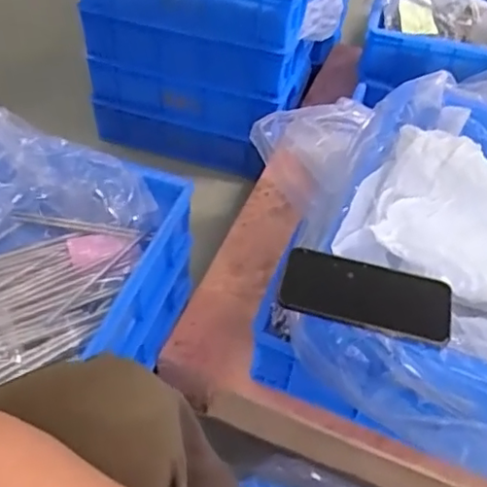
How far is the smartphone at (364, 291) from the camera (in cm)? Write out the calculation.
Opposite edges: (282, 276), (451, 317)
True size across the line of sight ≈ 16.8 cm
Size in the image = √((451 − 282)² + (317 − 276)²) = 174 px
Focal length ≈ 620 px
Depth = focal length × true size ÷ size in the image = 620 × 16.8 ÷ 174 = 59.9 cm
